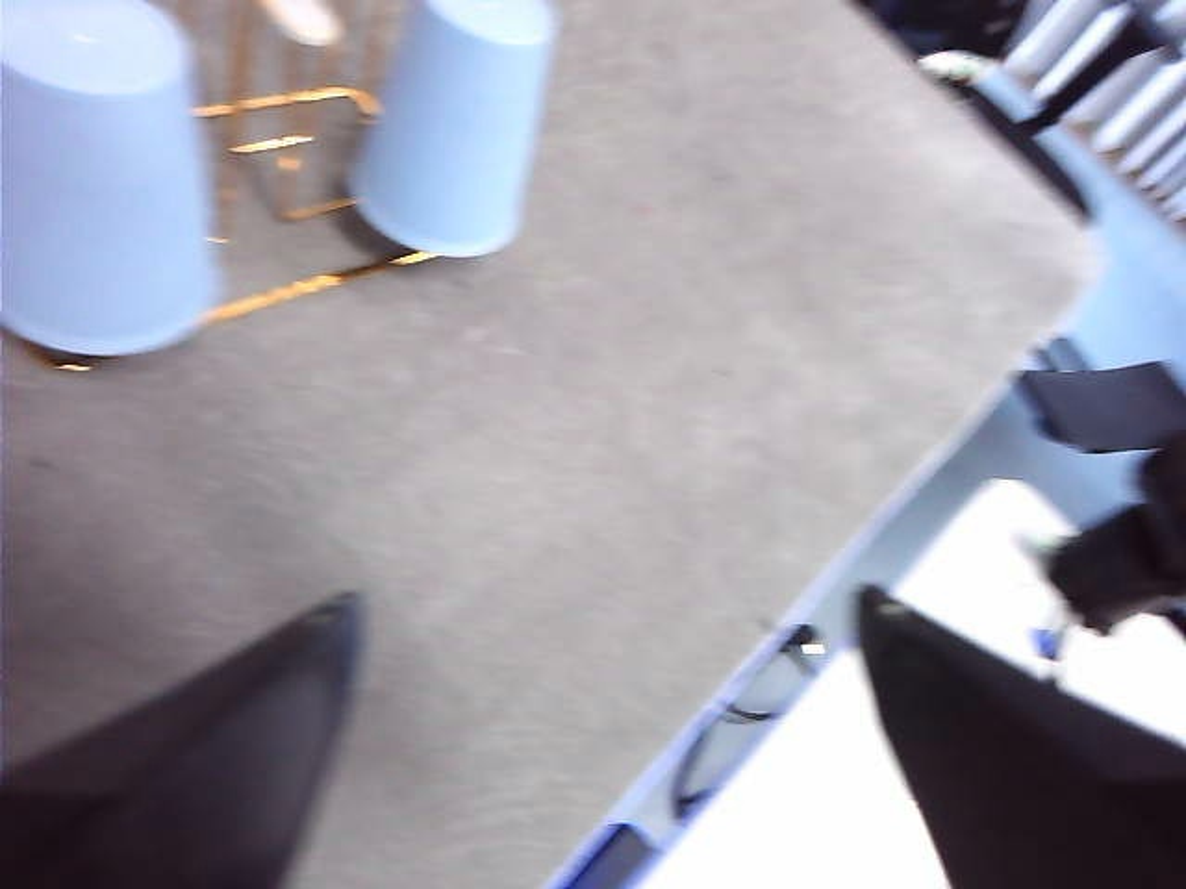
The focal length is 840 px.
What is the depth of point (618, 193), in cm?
56.3
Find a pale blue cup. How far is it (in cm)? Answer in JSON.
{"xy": [441, 171], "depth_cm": 37.8}
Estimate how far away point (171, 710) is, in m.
0.092
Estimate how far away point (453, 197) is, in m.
0.388
